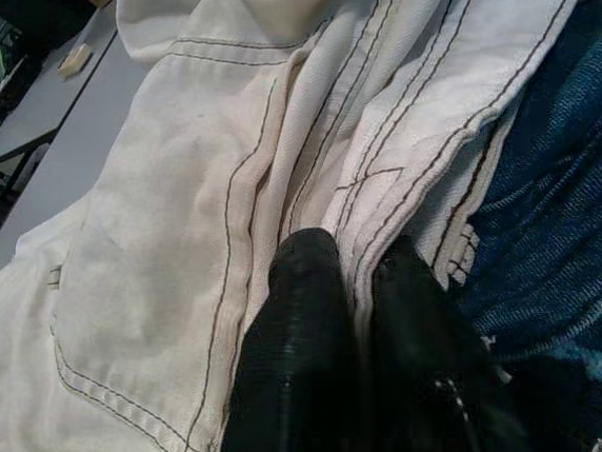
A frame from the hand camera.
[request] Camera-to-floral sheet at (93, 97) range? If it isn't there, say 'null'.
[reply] null
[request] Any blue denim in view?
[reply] yes
